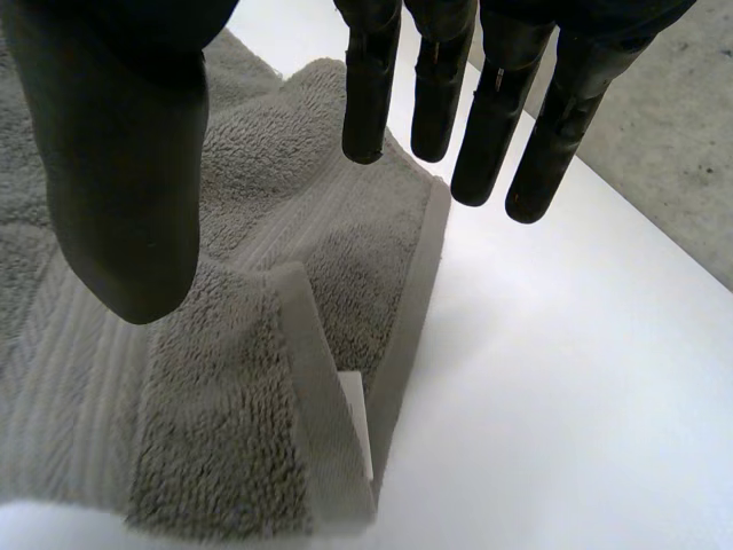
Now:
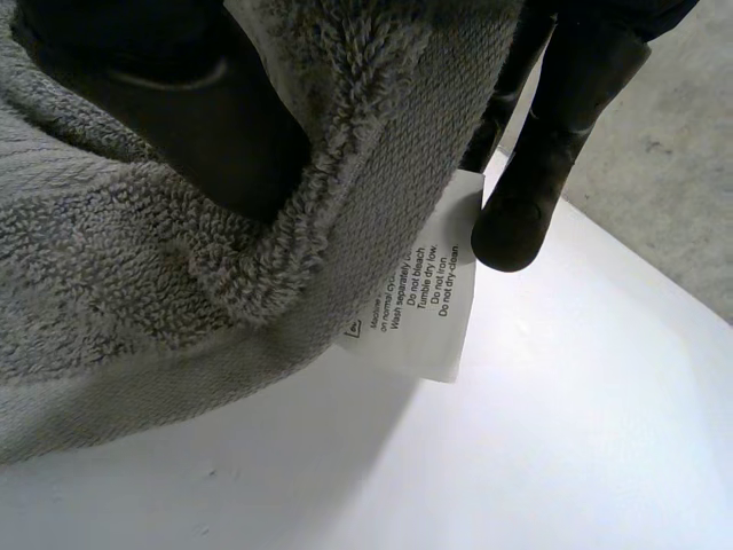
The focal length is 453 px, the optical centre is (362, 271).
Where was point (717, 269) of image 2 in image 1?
out of view
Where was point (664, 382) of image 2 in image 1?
out of view
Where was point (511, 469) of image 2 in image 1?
out of view
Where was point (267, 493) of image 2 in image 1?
out of view
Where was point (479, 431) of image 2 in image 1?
out of view
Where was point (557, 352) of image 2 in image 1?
out of view
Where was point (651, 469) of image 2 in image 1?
out of view
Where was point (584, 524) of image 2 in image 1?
out of view
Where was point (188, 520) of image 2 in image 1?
out of view
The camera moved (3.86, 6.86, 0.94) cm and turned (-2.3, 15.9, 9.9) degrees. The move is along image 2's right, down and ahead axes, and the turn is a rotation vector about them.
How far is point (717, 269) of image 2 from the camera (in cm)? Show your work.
In image 1: out of view, so can't triangulate
Estimated depth ≈ 53.3 cm
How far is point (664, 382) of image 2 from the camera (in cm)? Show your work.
In image 1: out of view, so can't triangulate
Estimated depth ≈ 32.2 cm
